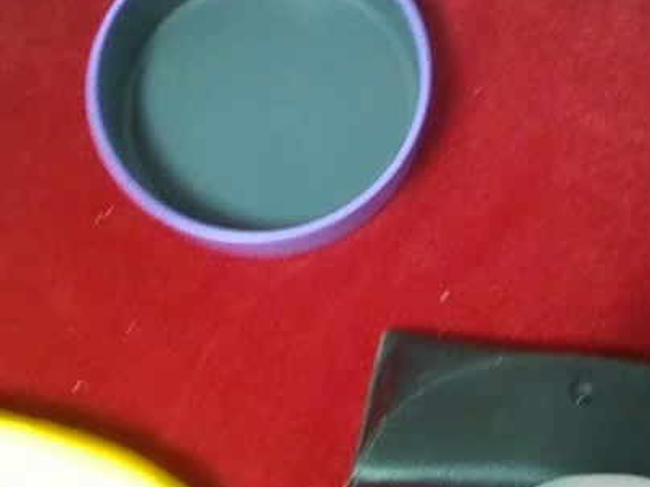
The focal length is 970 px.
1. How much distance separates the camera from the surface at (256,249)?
39.9 centimetres
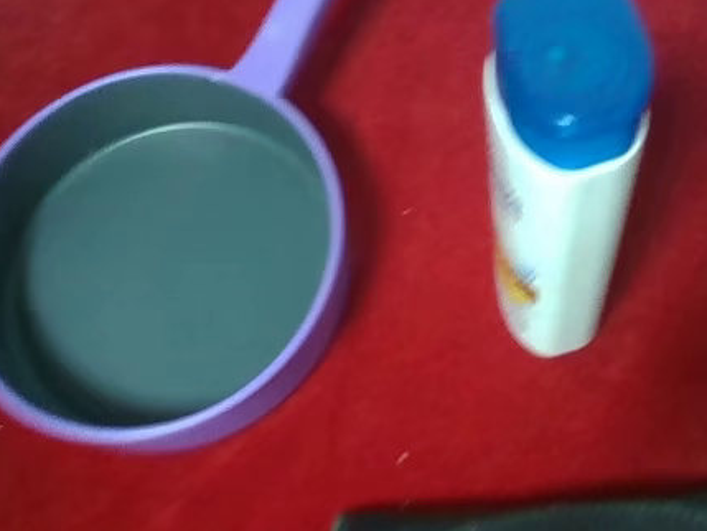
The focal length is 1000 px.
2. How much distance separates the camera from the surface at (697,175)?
37.4 centimetres
